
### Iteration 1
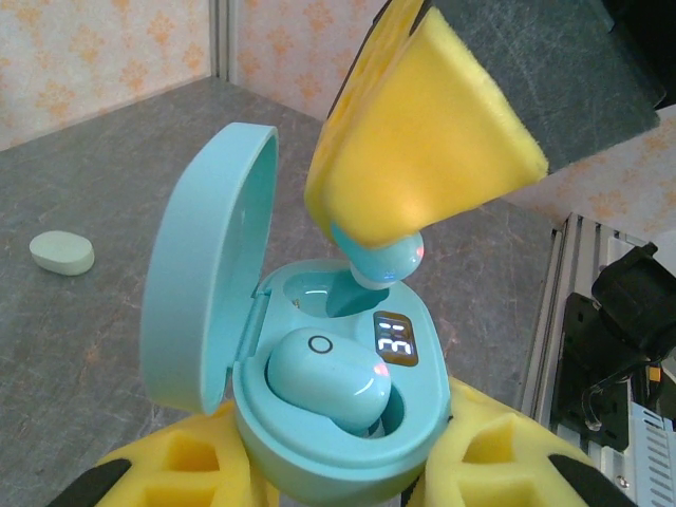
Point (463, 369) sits 429 millimeters from the camera.
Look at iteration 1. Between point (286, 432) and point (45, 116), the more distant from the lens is point (45, 116).

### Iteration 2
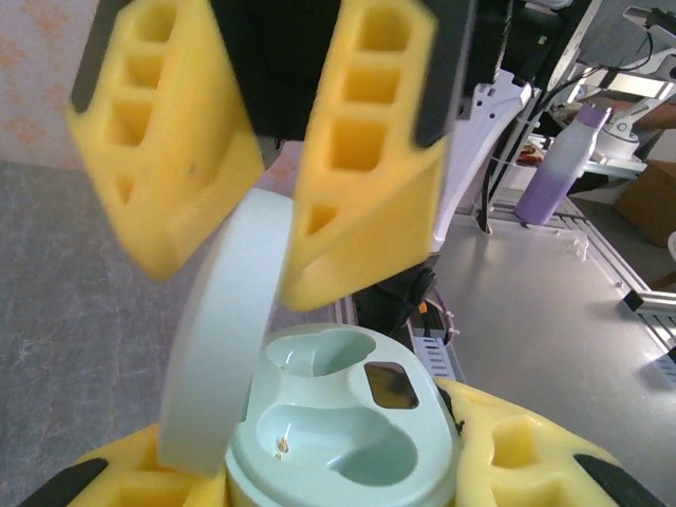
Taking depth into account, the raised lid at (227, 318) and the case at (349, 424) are 37 millimeters apart.
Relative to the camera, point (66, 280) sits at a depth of 509 millimeters.
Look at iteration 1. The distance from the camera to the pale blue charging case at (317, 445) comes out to 60 millimeters.
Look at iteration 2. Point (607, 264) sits 800 millimeters from the camera.
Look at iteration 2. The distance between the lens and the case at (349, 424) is 75 millimeters.
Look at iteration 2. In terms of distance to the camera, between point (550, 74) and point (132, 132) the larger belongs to point (550, 74).
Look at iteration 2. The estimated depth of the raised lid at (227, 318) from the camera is 51 millimeters.
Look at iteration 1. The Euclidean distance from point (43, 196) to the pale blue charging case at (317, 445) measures 573 millimeters.
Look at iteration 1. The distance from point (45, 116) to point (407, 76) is 706 millimeters.
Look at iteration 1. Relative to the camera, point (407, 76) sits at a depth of 68 millimeters.
